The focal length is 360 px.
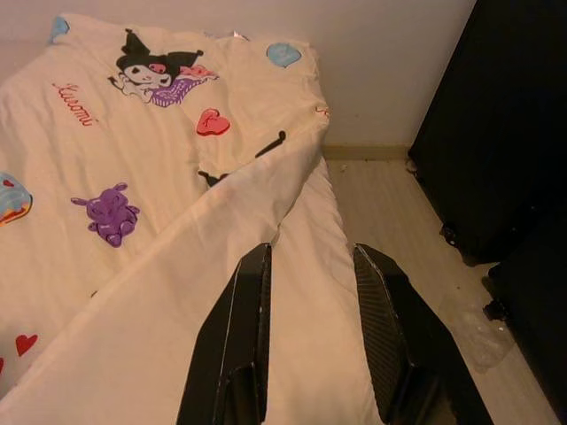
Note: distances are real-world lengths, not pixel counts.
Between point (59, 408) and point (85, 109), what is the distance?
1.797 feet

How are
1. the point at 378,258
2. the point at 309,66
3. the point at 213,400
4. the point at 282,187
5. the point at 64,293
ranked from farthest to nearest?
the point at 309,66, the point at 282,187, the point at 64,293, the point at 378,258, the point at 213,400

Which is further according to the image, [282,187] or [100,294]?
[282,187]

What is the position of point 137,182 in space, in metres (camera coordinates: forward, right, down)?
(0.584, -0.232, -0.044)

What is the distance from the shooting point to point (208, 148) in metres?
0.67

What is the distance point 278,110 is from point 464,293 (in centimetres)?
70.3

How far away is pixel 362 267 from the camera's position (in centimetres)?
10.6

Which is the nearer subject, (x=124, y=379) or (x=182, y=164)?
(x=124, y=379)

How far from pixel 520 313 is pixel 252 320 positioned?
1.00m

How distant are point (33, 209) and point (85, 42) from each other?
509mm

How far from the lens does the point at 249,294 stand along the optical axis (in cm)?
8.3

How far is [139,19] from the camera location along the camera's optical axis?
900 millimetres

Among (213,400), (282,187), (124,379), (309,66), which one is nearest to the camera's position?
(213,400)

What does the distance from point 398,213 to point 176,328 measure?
932 mm

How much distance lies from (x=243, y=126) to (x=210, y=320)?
665 mm

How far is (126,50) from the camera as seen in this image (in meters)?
0.85

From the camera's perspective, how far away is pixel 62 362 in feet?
1.15

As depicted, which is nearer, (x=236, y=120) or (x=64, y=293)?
(x=64, y=293)

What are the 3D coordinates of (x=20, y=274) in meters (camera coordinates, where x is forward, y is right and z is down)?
(0.453, -0.324, 0.079)

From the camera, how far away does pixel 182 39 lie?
897mm

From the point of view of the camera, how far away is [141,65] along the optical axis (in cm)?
82.1

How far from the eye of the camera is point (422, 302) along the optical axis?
80 mm

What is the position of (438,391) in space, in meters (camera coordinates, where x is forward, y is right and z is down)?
(0.065, 0.028, 0.033)
